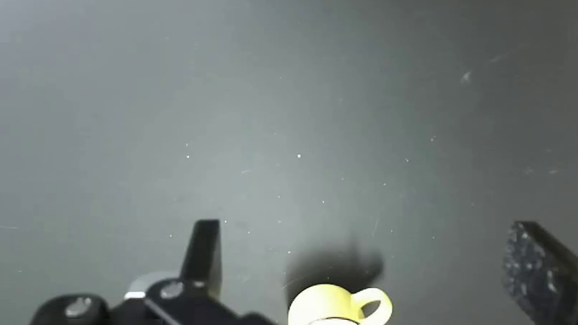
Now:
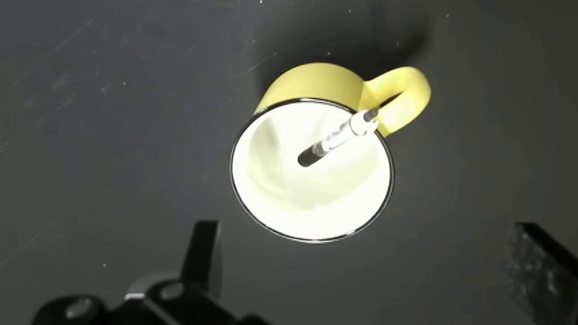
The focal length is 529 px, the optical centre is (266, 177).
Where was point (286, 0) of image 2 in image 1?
[303, 251]
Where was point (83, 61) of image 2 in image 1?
hidden
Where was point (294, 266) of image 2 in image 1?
out of view
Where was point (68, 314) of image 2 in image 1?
on the gripper
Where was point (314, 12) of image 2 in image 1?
[319, 256]
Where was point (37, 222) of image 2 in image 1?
out of view
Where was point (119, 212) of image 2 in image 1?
out of view
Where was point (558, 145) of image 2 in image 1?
[461, 321]
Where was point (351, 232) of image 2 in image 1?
out of view
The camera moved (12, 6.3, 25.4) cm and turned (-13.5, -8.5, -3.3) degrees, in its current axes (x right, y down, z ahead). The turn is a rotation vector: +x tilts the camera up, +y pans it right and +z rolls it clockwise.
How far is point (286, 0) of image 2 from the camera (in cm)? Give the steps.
In image 1: (303, 251)
Lens distortion: small
Corrected for the turn = (303, 251) rotated by (13.5, 8.5, 3.3) degrees = (382, 130)
Shift in y = 130 - 0 = 130 px
Pixels from centre = 130 - 177 = -47 px
Depth = (focal length * move down - pixels from centre * move ahead) / shift = (529 * 6.3 - (-47) * 25.4) / 130 = (3332.7 - (-1193.8)) / 130 = 4526.5 / 130 = 34.8 cm
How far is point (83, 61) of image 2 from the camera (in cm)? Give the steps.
In image 1: hidden, so can't triangulate
Estimated depth: about 39.6 cm
